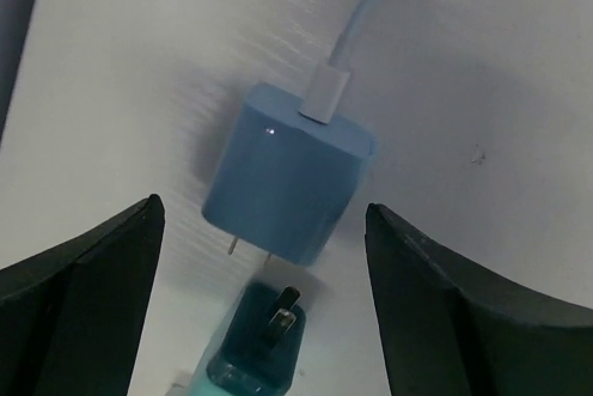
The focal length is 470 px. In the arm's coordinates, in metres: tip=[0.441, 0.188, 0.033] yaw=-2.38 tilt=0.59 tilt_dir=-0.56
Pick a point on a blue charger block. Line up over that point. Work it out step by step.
Blue charger block: at (292, 170)
Going straight down, the gripper lands at: (263, 211)
Gap right in the image ≈ 0.011 m
Gap up in the image ≈ 0.019 m
Image right, in the arm's axes = (cos(yaw), sin(yaw)) = (cos(-2.38), sin(-2.38)) = (-0.724, -0.690)
Image up, in the arm's axes = (-sin(yaw), cos(yaw)) = (0.690, -0.724)
Move = gap right * image right + gap up * image up = 0.011 * (-0.724, -0.690) + 0.019 * (0.690, -0.724) = (0.005, -0.021) m
Goal = tip + move = (0.441, 0.188) + (0.005, -0.021) = (0.446, 0.167) m
Distance to move = sqrt(0.005^2 + (-0.021)^2) = 0.022 m
Lined up before the move (within 0.02 m)? 0.022 >= 0.02, so no
